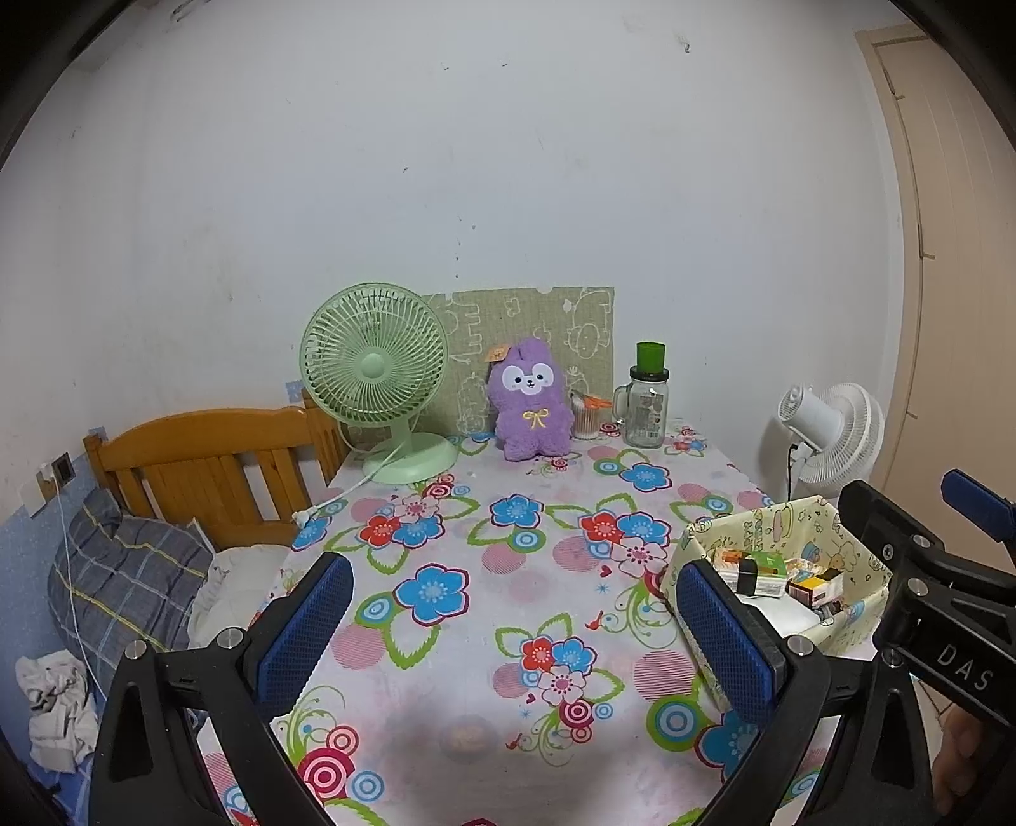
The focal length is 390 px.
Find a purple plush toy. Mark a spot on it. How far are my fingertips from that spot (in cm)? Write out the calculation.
Where the fingertips would meet: pixel (511, 546), depth ≈ 13.1 cm
Purple plush toy: pixel (531, 401), depth ≈ 66.6 cm
Ahead = object depth - fingertip depth = 66.6 - 13.1 = 53.5 cm
Right of the fingertips ≈ 3.3 cm
Down from the fingertips ≈ -10.8 cm
Straight-line distance = √(ahead² + right² + down²) = √(53.5² + 3.3² + (-10.8)²) = 54.7 cm
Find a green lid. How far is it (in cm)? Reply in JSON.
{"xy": [650, 358], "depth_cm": 63.6}
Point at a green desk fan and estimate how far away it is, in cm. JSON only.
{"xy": [381, 388], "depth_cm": 52.4}
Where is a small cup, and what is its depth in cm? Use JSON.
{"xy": [585, 420], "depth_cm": 72.8}
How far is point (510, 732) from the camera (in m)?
0.25
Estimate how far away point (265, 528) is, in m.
0.81
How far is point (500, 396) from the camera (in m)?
0.68
